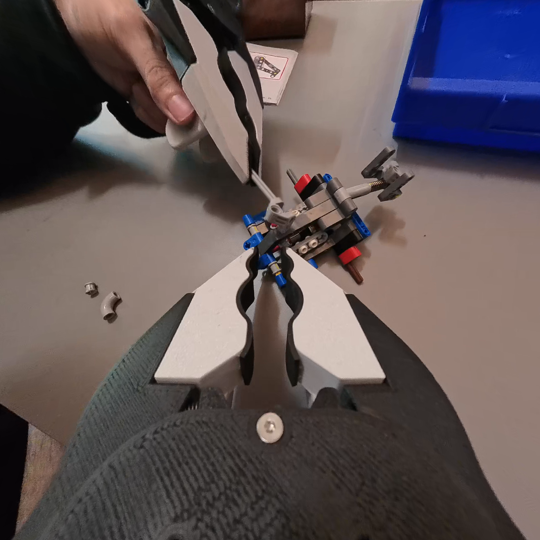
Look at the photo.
How much distance separates the camera from the surface at [415, 14] (cm)?
=> Approximately 28.7 cm
How far does the printed leaflet at [271, 70] sit from the axle at [263, 187] (cm)?
=> Approximately 23.3 cm
What's the distance from my viewpoint to the surface at [213, 355] (cm)?
=> Approximately 6.9 cm
How far away does the brown block at [274, 20] sit from the point where this was shot (cm)?
=> Approximately 28.7 cm
Could you check if the grey table at [117, 219] is closer to the camera than 40 cm? Yes or no?
=> Yes
Estimate the true distance between the grey table at [117, 219] and the blue bin at [467, 73]. In cm, please.
=> Approximately 37.7 cm
For this image, determine the depth of the printed leaflet at [271, 70]. In cm, please.
=> Approximately 27.5 cm
